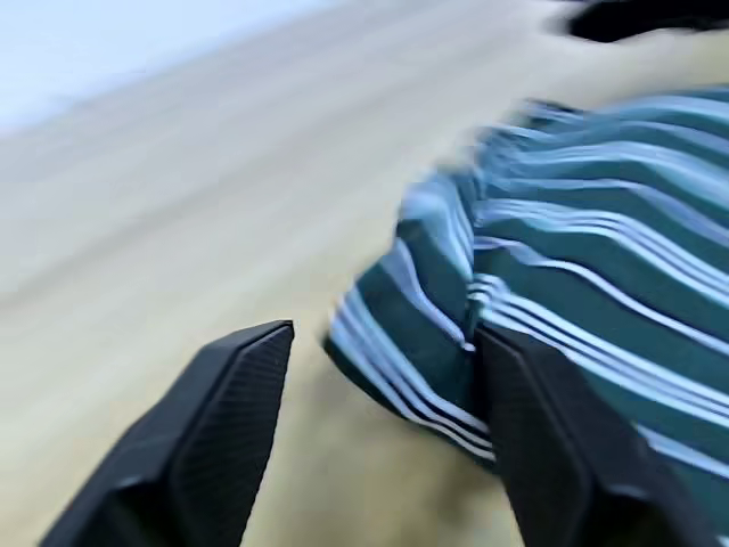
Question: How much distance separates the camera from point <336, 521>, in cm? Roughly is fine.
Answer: Estimated at 11 centimetres.

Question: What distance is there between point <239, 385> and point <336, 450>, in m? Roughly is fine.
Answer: Close to 0.07 metres.

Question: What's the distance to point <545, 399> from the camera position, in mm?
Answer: It's roughly 61 millimetres from the lens.

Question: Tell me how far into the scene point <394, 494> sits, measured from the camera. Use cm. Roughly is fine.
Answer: 11 centimetres from the camera.

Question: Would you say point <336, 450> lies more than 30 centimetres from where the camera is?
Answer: No

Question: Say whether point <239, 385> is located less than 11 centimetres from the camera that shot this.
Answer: Yes

